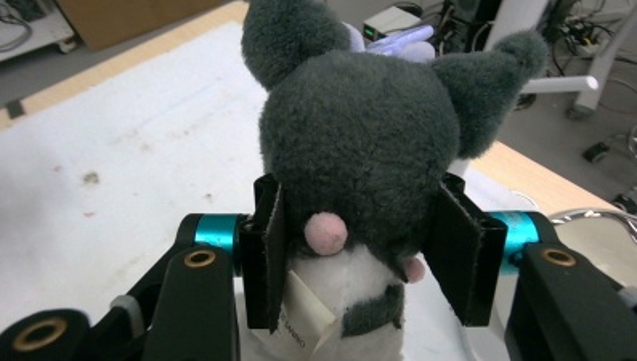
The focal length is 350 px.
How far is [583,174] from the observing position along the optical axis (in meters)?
1.200

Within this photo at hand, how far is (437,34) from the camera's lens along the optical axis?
158.5cm

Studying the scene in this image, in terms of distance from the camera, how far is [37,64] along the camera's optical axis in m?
1.669

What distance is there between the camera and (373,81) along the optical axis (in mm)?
76

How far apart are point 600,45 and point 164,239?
197.5 centimetres

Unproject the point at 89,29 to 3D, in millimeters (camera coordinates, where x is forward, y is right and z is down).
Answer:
(1649, -1088, -716)

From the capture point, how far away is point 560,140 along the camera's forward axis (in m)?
1.293

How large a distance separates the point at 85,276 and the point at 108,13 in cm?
175.5

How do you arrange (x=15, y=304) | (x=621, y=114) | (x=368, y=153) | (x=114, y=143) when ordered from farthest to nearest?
(x=621, y=114) → (x=114, y=143) → (x=15, y=304) → (x=368, y=153)

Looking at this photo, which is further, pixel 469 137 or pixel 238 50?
pixel 238 50

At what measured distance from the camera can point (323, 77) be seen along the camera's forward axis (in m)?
0.078

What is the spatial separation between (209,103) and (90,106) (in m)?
0.176

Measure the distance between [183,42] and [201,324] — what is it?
0.646 m

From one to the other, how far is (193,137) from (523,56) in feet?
1.423

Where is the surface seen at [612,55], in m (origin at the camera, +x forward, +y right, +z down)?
(1.470, 1.243, -0.530)

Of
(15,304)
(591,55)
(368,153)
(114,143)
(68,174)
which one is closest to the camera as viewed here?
(368,153)

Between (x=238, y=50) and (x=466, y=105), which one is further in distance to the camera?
(x=238, y=50)

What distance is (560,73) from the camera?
1.519 meters

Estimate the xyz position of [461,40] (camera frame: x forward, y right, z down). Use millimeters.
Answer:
(1544, 633, -619)

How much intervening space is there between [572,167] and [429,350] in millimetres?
1232

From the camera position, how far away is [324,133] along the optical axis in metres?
0.075

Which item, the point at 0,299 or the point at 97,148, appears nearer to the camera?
the point at 0,299

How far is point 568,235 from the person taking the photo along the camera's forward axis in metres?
0.268
